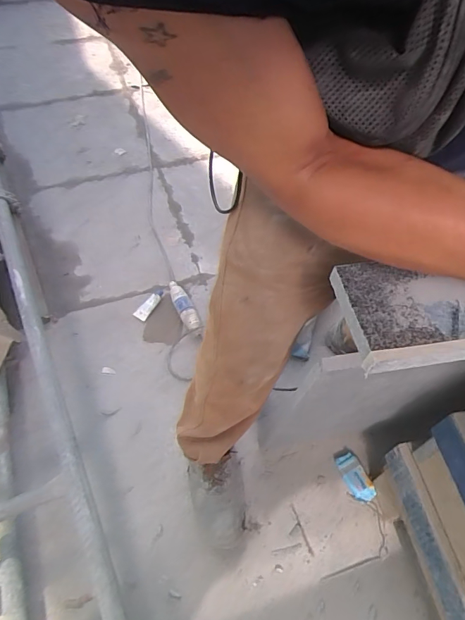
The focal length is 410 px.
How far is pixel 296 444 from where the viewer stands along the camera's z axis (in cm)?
102.8

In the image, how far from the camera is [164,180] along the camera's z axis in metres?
1.474

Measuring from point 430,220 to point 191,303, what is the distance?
37.65 inches

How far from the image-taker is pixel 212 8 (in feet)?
0.676

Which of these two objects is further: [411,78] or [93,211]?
[93,211]

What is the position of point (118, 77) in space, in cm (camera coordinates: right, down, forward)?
(-49.0, -100.3, 177.3)

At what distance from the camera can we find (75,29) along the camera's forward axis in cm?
191.8

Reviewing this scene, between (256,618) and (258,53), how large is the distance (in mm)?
965

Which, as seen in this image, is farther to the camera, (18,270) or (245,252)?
(18,270)

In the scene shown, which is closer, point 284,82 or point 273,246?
point 284,82

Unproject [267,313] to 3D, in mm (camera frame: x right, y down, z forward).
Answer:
(46, 4, 548)

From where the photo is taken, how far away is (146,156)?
5.060 ft

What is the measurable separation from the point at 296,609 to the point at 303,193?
2.872 feet

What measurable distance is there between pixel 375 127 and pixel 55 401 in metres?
0.857

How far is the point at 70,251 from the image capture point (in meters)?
1.227

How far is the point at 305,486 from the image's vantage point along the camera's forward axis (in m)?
0.967

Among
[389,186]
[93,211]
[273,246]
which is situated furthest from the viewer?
[93,211]

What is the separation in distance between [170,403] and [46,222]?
2.256 ft

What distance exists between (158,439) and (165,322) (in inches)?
12.82

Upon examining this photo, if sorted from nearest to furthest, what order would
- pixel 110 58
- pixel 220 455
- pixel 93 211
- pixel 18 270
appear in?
pixel 220 455 → pixel 18 270 → pixel 93 211 → pixel 110 58

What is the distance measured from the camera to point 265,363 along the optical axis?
0.612m

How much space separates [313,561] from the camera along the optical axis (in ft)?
2.898

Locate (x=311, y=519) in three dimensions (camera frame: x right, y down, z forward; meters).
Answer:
(0.178, 0.472, 0.927)
